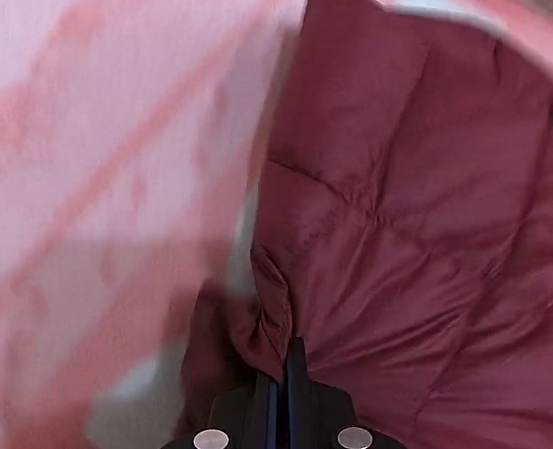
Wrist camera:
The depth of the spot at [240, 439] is 8cm.
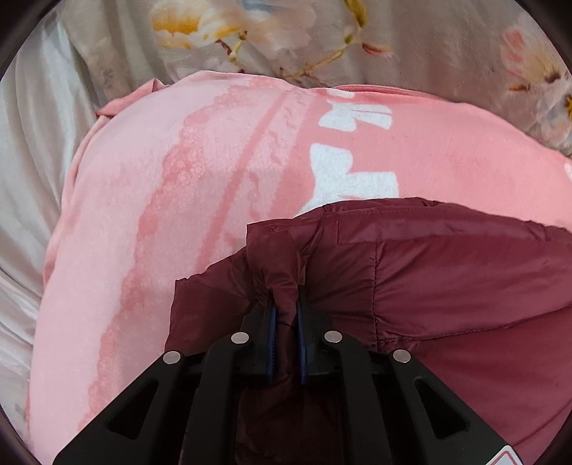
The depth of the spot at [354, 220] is 14cm.
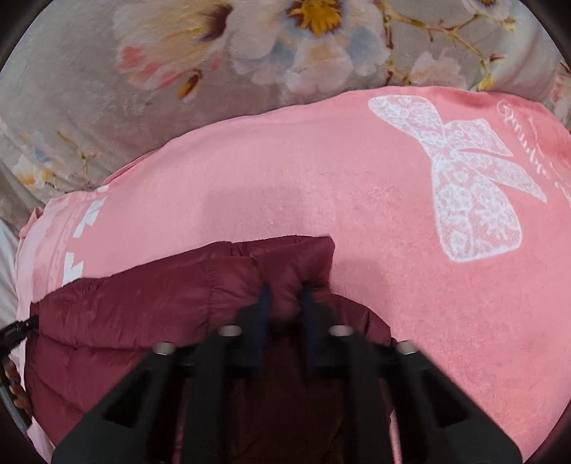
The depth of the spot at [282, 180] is 20cm.
